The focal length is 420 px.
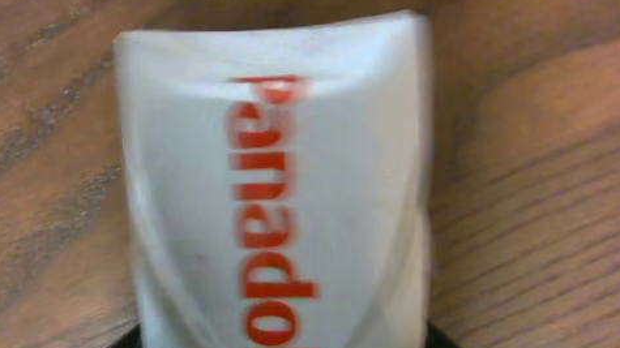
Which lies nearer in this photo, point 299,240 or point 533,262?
point 299,240

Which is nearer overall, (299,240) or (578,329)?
(299,240)

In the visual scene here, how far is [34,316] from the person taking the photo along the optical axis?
9.5 centimetres

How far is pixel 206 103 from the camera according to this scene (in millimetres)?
70

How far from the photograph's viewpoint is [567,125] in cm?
9.5

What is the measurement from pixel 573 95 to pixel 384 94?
0.048 metres

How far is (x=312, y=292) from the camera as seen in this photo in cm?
7.1

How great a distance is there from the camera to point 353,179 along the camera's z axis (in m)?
0.072

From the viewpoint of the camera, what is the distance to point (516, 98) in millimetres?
94

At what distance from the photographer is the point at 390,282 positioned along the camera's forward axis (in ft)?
0.238

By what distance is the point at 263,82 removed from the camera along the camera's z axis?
7.1cm

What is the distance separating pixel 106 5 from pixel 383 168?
0.225 ft

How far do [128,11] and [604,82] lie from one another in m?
0.103

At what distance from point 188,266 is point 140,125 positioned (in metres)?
0.025

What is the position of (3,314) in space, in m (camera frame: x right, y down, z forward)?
(-0.073, 0.034, 0.094)

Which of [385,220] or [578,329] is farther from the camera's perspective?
[578,329]

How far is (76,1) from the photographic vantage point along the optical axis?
90mm

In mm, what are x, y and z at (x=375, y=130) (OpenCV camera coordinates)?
(11, -7, 73)

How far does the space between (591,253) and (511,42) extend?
0.166ft

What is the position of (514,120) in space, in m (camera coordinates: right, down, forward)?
(0.044, -0.011, 0.095)
